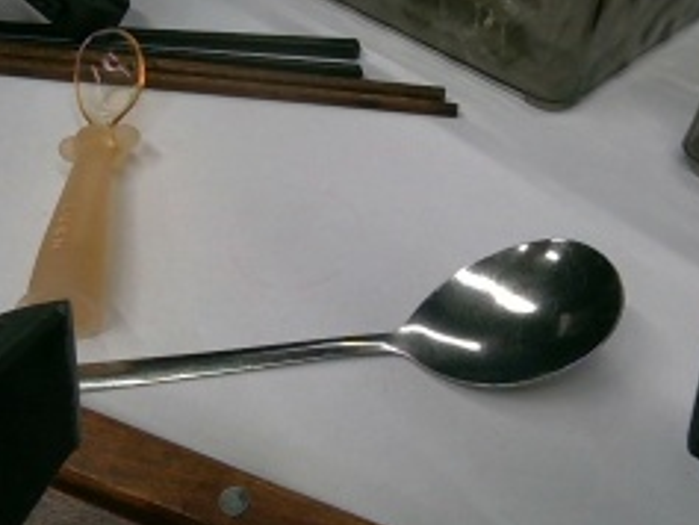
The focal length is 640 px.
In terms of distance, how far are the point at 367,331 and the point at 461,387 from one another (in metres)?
0.027

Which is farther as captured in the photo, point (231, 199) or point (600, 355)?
point (231, 199)

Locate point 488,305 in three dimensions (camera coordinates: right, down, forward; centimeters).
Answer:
(3.2, 1.0, 15.0)

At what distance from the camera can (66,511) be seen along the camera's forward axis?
0.407ft

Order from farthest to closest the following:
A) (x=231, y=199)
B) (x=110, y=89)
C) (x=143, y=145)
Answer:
(x=110, y=89), (x=143, y=145), (x=231, y=199)

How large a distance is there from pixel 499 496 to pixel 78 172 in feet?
0.499

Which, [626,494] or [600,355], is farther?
[600,355]

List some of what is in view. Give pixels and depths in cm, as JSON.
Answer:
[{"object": "metal spoon", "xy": [491, 308], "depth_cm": 14.9}]

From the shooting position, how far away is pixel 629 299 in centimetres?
16.6

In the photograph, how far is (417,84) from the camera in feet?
0.735

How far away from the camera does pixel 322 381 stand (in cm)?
15.4

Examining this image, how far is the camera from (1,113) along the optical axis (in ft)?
0.775

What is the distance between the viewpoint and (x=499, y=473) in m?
0.138

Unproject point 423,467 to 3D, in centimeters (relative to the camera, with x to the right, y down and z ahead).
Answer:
(1.6, 4.4, 13.9)

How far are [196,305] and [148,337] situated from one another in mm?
15

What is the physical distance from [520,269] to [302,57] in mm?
133

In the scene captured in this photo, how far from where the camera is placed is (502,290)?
14.9cm

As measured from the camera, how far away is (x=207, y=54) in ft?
0.803
